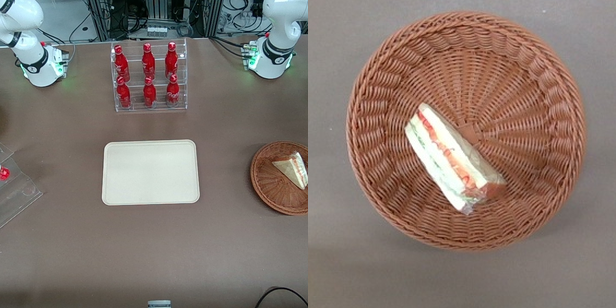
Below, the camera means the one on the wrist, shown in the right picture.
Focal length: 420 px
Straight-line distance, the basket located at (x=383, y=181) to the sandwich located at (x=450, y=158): 124 mm.
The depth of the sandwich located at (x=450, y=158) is 486 mm.
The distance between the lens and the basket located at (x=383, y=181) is 566 mm.
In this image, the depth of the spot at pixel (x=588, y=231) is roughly 586 mm.
